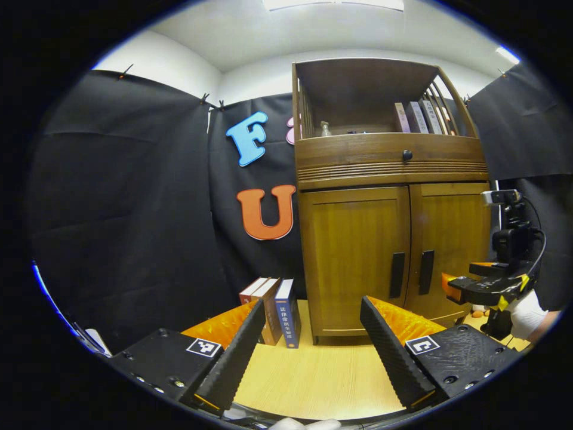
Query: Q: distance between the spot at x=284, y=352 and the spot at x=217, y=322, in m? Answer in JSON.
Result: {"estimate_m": 0.633}
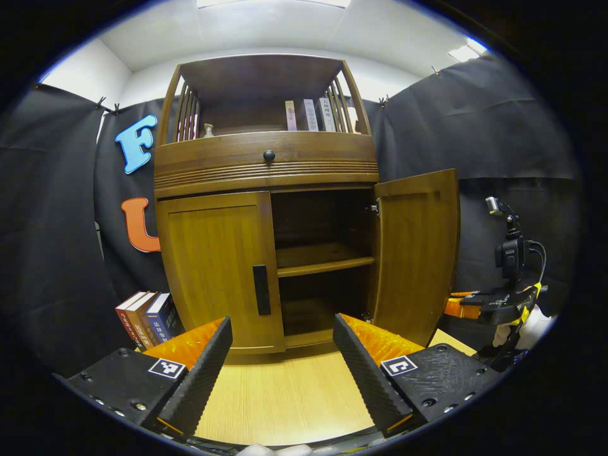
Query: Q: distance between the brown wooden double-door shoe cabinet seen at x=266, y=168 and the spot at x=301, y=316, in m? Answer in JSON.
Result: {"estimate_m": 0.600}
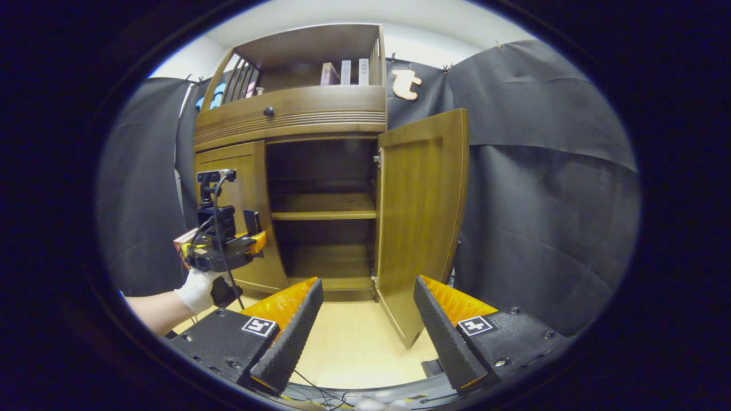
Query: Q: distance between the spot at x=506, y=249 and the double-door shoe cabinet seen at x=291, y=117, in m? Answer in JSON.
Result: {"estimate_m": 0.951}
